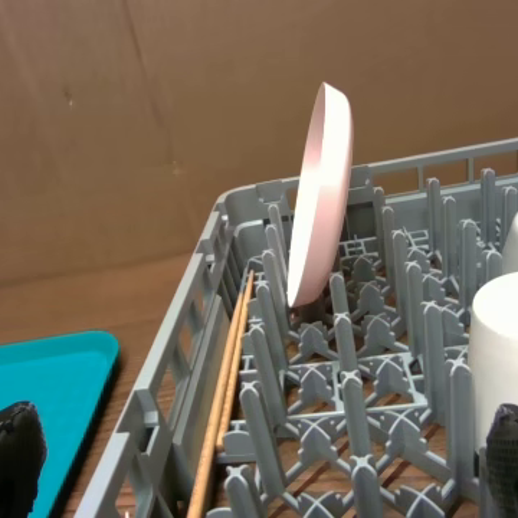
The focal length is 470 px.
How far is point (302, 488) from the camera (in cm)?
28.4
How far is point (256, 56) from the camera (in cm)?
53.3
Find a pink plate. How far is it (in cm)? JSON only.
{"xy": [323, 173], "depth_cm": 30.2}
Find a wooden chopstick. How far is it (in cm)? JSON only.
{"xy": [207, 448], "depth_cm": 29.1}
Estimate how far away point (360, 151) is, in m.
0.58
